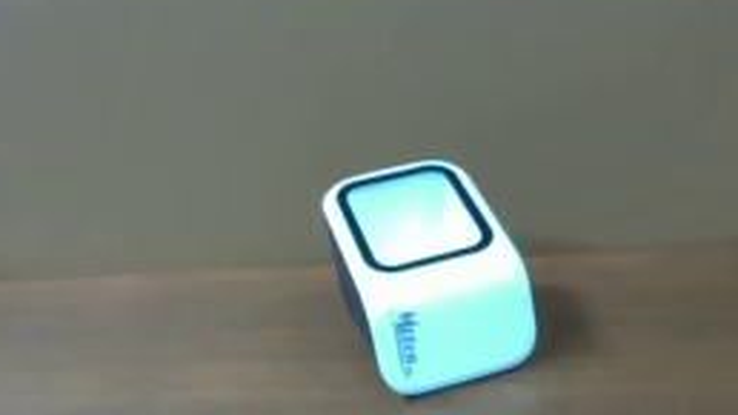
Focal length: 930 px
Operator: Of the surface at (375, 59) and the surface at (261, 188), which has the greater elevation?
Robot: the surface at (375, 59)
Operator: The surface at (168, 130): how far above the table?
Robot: 4.2 inches
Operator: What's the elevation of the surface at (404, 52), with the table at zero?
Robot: 5.7 inches
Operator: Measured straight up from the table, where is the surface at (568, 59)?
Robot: 5.1 inches
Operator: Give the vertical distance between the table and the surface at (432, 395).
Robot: 0.0 inches
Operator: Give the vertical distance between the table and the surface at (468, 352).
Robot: 0.7 inches
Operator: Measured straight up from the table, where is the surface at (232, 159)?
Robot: 3.3 inches
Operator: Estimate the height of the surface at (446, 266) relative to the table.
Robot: 2.4 inches
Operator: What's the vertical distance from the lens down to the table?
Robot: 10.2 inches
